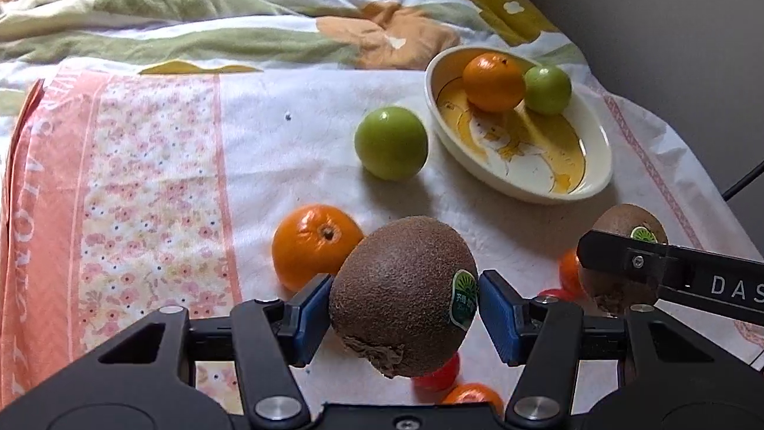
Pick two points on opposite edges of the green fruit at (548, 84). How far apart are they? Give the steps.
True span ≈ 5.3 cm
Opposite edges: (548, 65), (548, 116)
Span in pixels = 116 - 65 = 51 px
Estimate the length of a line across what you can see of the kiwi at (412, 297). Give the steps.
True span ≈ 4.5 cm
Opposite edges: (351, 252), (465, 336)
Span in pixels = √((465 - 351)² + (336 - 252)²) = 142 px
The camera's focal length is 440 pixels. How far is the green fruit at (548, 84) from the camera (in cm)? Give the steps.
Depth = focal length · true span / span in pixels = 440 · 5.3 / 51 = 45.7 cm
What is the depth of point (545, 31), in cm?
92.0
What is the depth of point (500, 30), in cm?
94.0
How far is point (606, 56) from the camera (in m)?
1.084
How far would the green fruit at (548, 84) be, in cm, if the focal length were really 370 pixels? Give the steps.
Depth = focal length · true span / span in pixels = 370 · 5.3 / 51 = 38.5 cm
